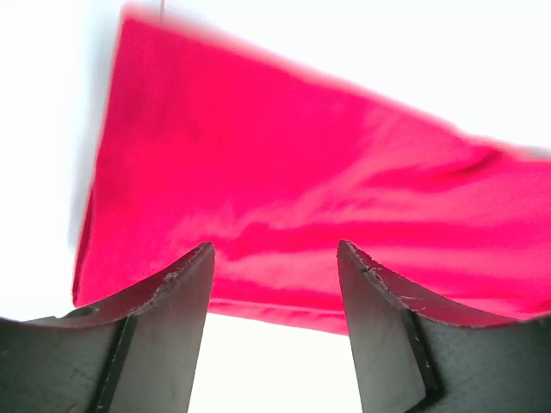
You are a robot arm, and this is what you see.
Prompt: What direction, left or right, puts the gripper in line with the red cloth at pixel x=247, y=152?
Response: Left, no doubt.

Prompt: How far ahead along the tool axis is the red cloth from the TCP?
Response: Still 0.053 m.

